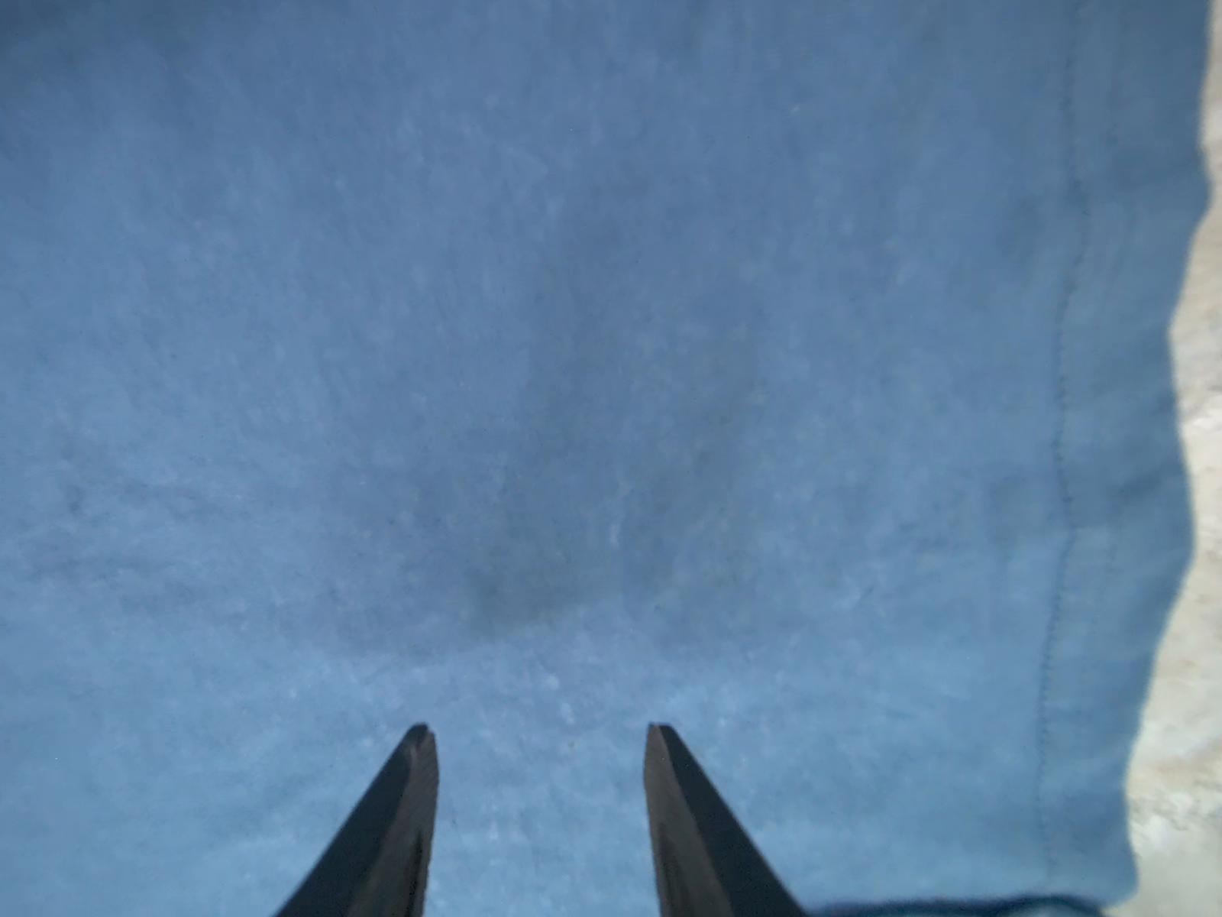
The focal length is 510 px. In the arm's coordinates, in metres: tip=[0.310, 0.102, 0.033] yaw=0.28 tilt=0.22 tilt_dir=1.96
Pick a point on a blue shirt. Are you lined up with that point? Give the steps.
Blue shirt: pixel (561, 358)
Spot straight below the gripper: (556, 673)
Error right in the image ≈ 0.000 m
Error up in the image ≈ 0.066 m
Image right, in the arm's axes = (cos(yaw), sin(yaw)) = (cos(0.28), sin(0.28)) = (0.961, 0.276)
Image up, in the arm's axes = (-sin(yaw), cos(yaw)) = (-0.276, 0.961)
Move = error right × image right + error up × image up = 0.000 × (0.961, 0.276) + 0.066 × (-0.276, 0.961) = (-0.018, 0.063) m
Goal = tip + move = (0.310, 0.102) + (-0.018, 0.063) = (0.292, 0.165) m
Distance to move = √((-0.018)² + 0.063²) = 0.066 m
Lined up (within 0.02 m)? 0.066 ≥ 0.02, so no
